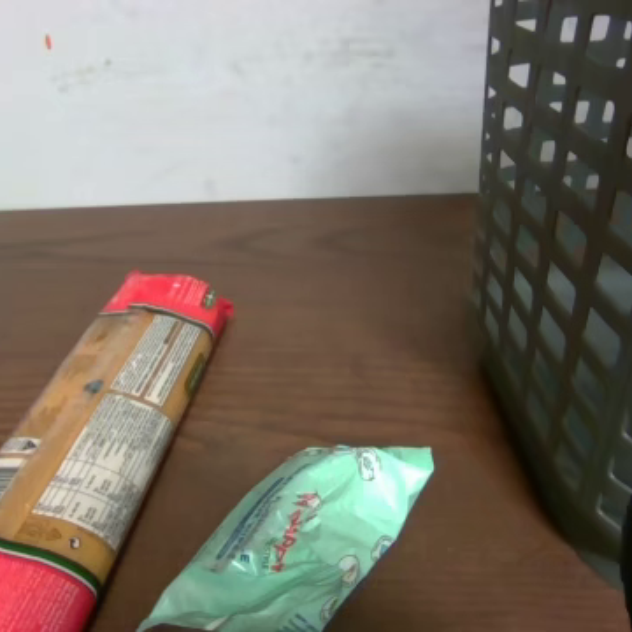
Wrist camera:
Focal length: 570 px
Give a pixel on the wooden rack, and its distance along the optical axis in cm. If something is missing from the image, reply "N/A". N/A
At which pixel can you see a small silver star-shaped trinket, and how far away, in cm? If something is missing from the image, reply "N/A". N/A
Going 20 cm along the direction the fingers point: short of the mint-green pouch @ <301, 538> still? If something is missing from the image, reply "N/A". No.
At which pixel can you see a red-ended pasta packet, and how far away, in cm? If something is missing from the image, reply "N/A". <106, 446>, 29.1 cm
